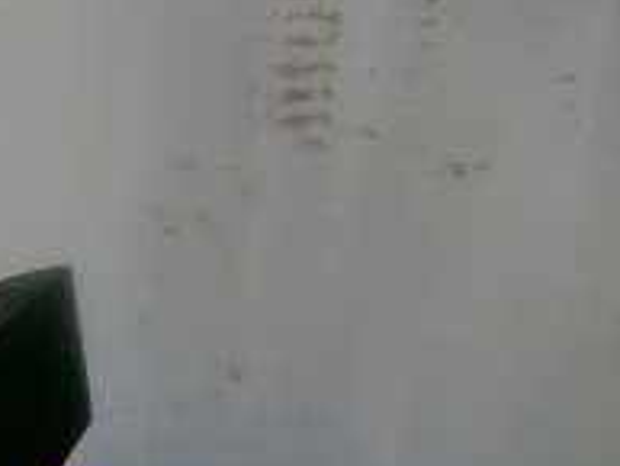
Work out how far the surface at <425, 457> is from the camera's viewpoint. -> About 33 cm.
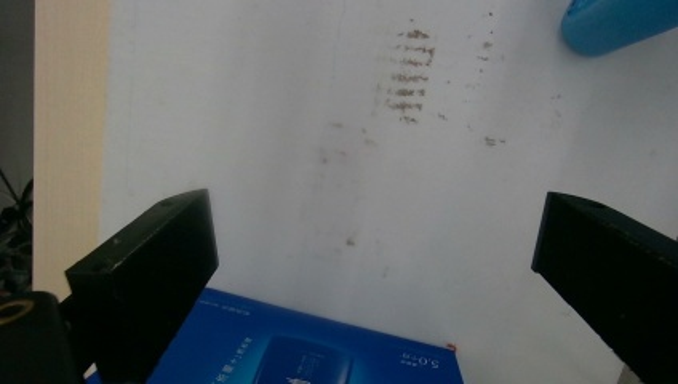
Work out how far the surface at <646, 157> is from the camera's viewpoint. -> About 27 cm.
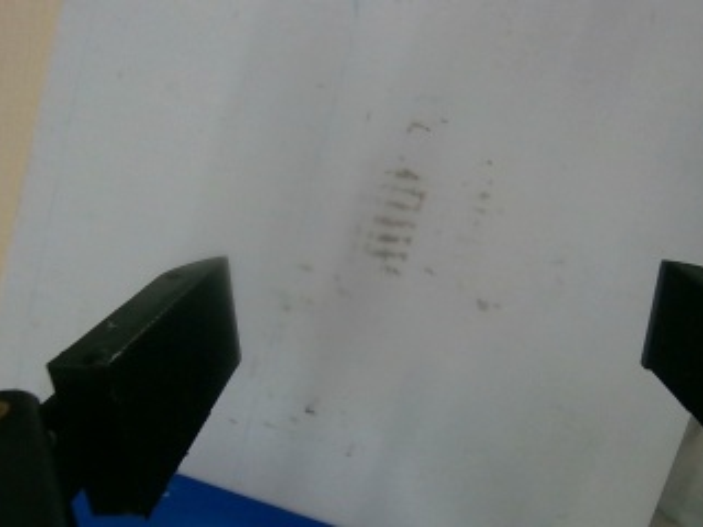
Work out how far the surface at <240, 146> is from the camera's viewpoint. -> About 34 cm.
